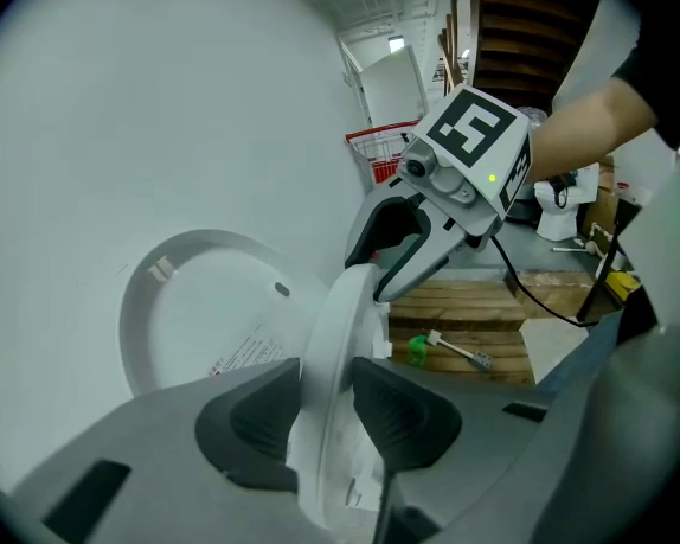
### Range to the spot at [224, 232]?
230 mm.

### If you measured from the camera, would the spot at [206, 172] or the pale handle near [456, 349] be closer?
The spot at [206, 172].

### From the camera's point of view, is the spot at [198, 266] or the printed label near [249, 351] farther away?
The printed label near [249, 351].

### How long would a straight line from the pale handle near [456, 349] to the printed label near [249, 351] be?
1018 mm.

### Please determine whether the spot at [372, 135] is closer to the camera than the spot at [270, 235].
No.

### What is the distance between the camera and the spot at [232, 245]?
263 mm.

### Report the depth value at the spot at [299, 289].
379 mm.

